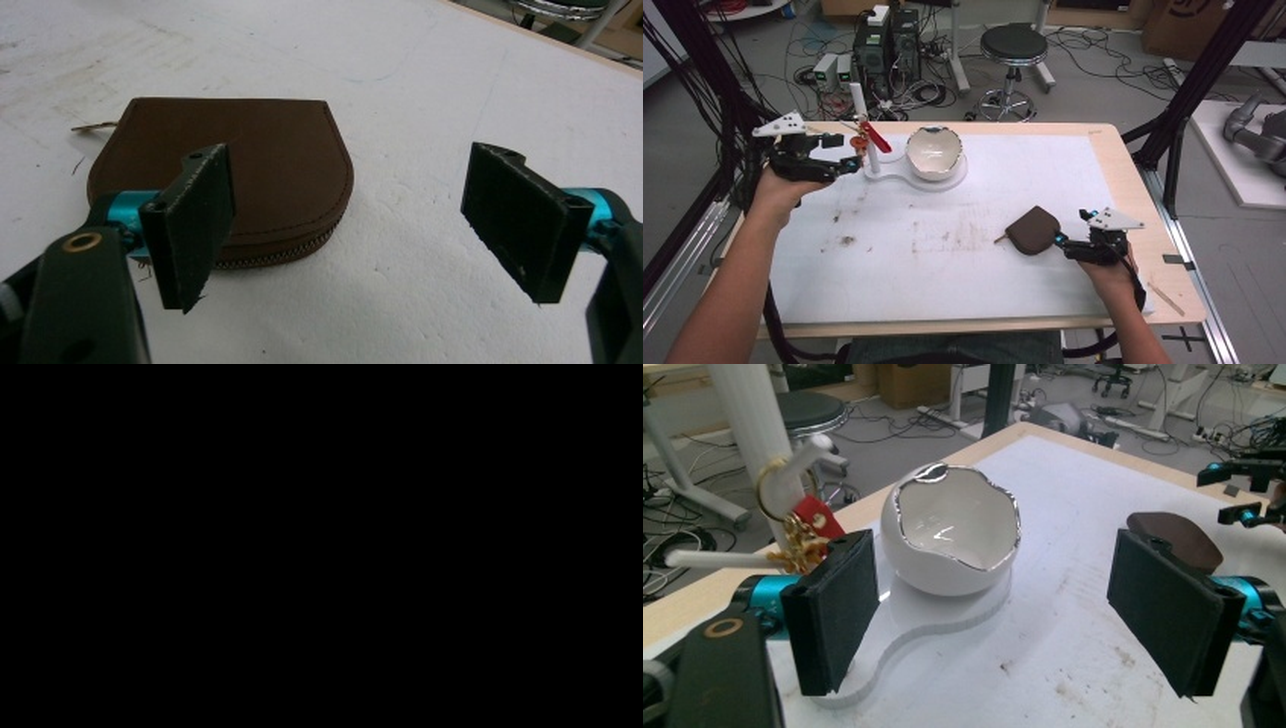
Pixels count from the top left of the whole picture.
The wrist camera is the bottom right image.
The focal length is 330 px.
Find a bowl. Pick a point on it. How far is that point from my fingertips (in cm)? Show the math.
Where the fingertips would meet: pixel (992, 567), depth: about 11.4 cm
Bowl: pixel (955, 536), depth: about 36.1 cm
Ahead = object depth - fingertip depth = 36.1 - 11.4 = 24.7 cm
Right of the fingertips: about -2.1 cm
Down from the fingertips: about -1.8 cm
Straight-line distance = sqrt(ahead^2 + right^2 + down^2) = sqrt(24.7^2 + (-2.1)^2 + (-1.8)^2) = 24.9 cm
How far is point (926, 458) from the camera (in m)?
1.921
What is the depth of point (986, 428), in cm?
149.6
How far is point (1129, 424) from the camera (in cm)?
252.9
